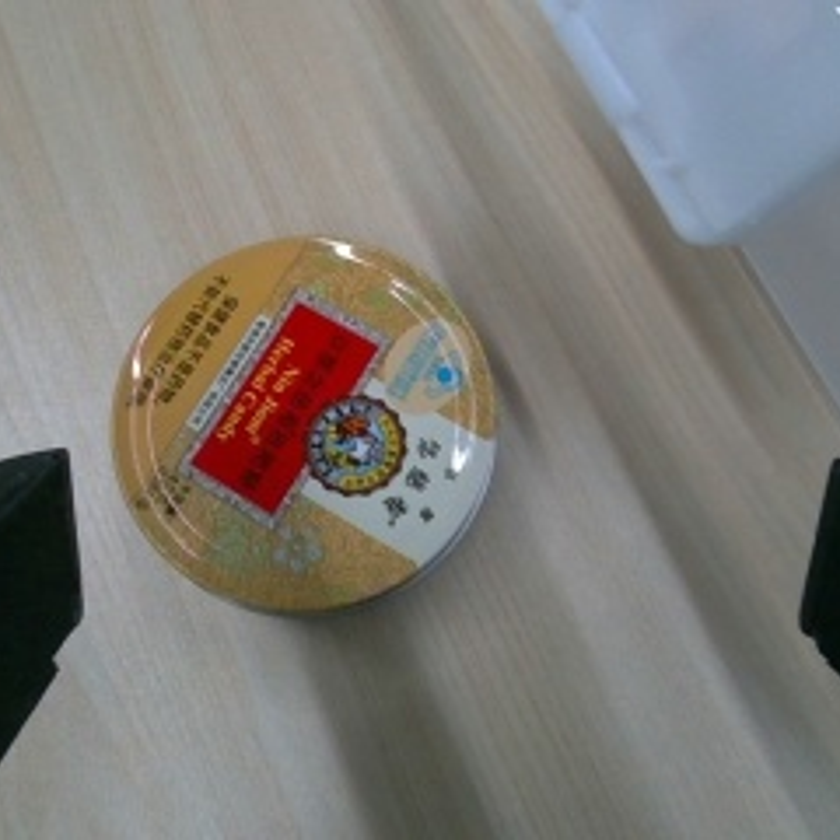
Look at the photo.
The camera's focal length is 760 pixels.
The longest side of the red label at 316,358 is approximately 3.6cm.
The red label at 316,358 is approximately 1.4cm in width.
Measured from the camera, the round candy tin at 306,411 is 13.8cm away.
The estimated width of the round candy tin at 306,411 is 6.8cm.
